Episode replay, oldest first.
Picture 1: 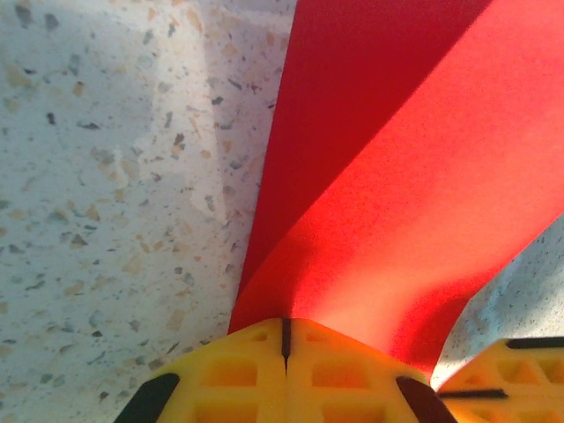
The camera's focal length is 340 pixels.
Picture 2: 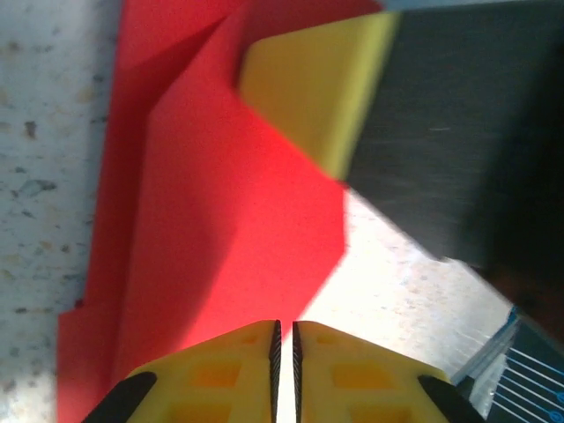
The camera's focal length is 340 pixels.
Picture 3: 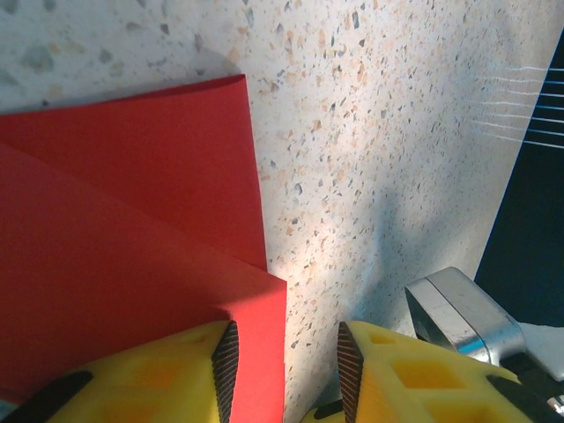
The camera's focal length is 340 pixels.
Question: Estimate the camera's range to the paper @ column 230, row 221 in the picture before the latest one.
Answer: 10.7cm

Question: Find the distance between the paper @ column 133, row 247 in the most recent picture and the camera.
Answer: 6.6cm

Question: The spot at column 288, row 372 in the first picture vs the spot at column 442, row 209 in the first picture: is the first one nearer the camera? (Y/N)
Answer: Y

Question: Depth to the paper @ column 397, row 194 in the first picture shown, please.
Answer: 8.4cm

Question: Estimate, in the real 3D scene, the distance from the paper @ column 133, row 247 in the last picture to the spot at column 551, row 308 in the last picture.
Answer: 69.0cm

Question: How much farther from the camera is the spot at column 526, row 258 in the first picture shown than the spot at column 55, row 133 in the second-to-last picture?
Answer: 8.9cm

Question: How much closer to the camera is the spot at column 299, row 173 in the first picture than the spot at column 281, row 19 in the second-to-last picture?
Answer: 2.7cm

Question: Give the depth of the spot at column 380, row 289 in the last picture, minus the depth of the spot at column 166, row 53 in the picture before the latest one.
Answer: 11.2cm

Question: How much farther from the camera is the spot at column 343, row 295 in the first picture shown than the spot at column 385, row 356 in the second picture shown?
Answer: 2.5cm

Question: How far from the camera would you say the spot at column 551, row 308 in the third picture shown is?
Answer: 55.1cm

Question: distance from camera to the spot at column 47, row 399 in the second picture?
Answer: 8.6cm

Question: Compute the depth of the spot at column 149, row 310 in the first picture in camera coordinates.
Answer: 7.3cm

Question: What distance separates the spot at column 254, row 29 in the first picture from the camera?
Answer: 6.7cm

